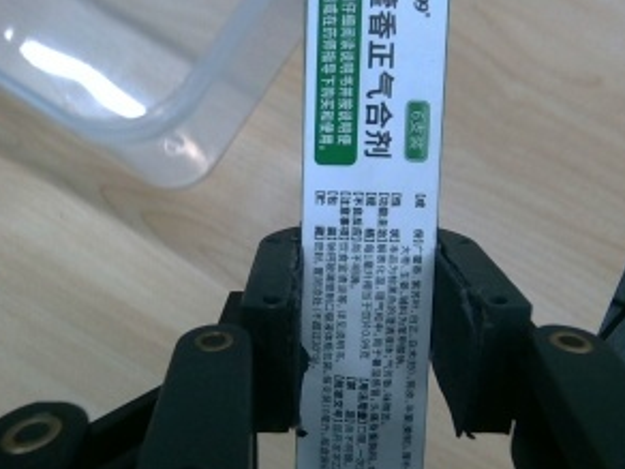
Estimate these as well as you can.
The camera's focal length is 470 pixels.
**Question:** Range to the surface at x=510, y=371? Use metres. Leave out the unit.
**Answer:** 0.074

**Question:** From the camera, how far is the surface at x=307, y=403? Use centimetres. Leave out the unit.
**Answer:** 9.5

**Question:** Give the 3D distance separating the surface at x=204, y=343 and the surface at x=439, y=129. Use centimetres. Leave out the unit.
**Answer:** 6.0

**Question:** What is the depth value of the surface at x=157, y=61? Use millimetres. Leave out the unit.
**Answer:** 282

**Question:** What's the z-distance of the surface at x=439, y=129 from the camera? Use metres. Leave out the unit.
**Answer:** 0.093

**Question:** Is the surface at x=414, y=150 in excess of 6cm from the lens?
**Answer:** Yes

